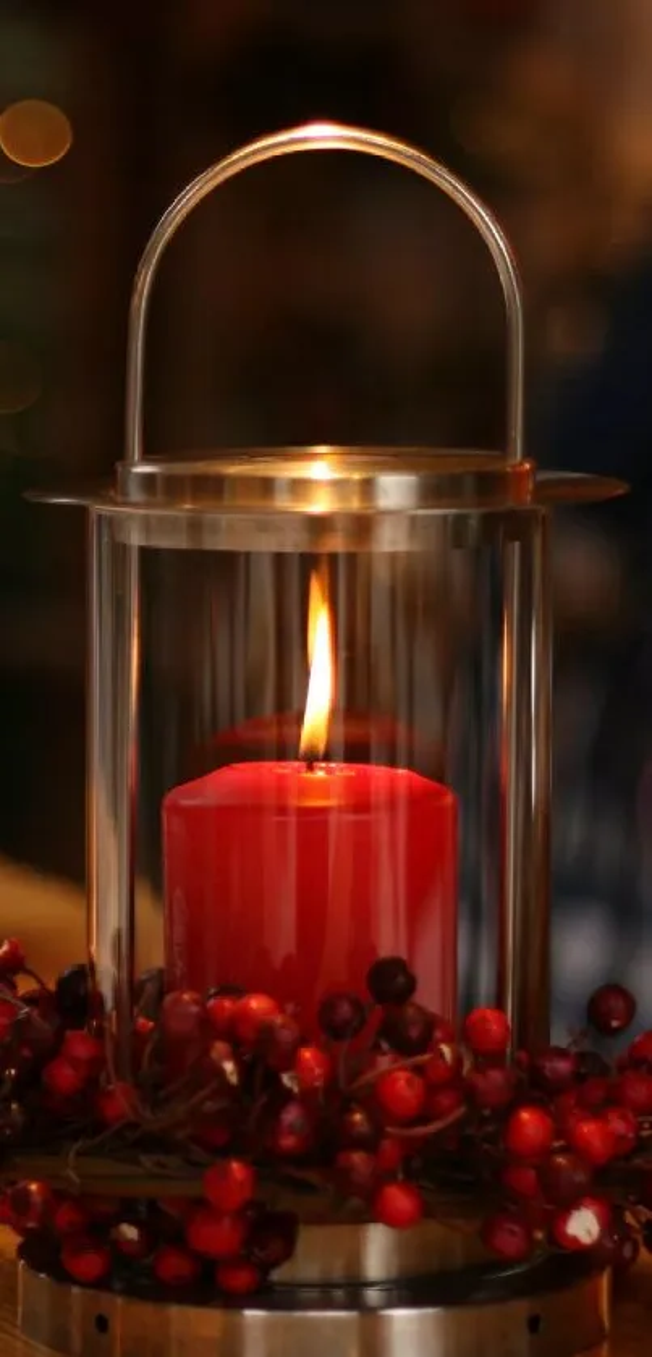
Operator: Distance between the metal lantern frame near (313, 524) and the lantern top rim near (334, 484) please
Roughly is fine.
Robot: 1 centimetre
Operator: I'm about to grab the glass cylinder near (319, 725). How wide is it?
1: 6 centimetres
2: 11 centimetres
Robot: 2
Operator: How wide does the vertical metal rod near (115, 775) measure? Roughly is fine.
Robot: 1 centimetre
